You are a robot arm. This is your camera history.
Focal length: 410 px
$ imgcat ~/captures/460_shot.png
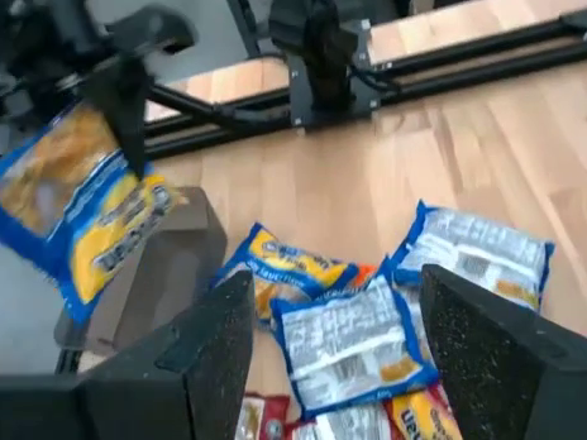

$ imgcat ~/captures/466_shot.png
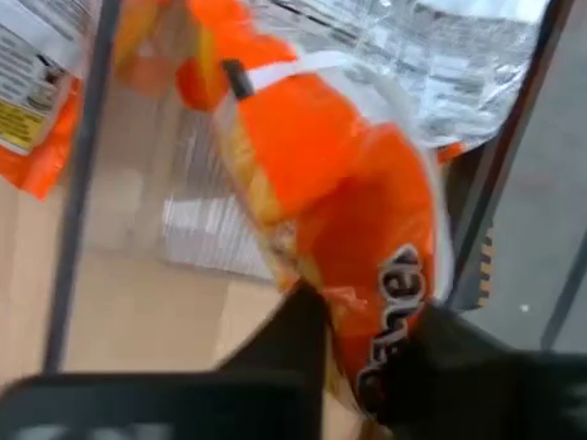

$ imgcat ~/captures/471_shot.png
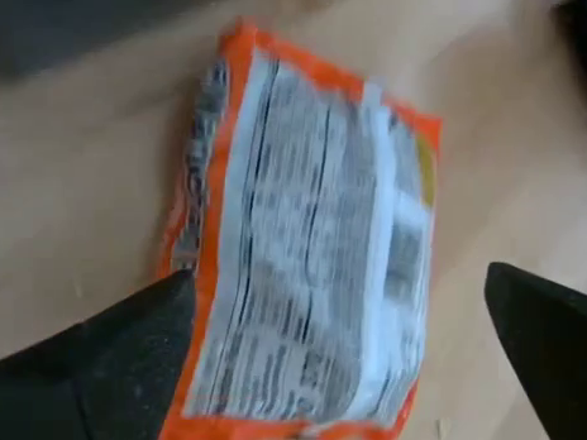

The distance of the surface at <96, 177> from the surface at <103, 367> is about 3.8 inches.
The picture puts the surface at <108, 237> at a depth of 5.7 inches.
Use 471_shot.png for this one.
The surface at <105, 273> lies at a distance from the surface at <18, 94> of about 2.6 inches.
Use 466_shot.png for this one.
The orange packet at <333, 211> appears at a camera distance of 2.9 inches.
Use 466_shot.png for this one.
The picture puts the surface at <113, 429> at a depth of 1.4 inches.
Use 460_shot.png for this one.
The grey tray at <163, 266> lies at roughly 18.9 inches from the camera.
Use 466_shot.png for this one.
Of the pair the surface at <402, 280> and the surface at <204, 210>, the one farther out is the surface at <204, 210>.
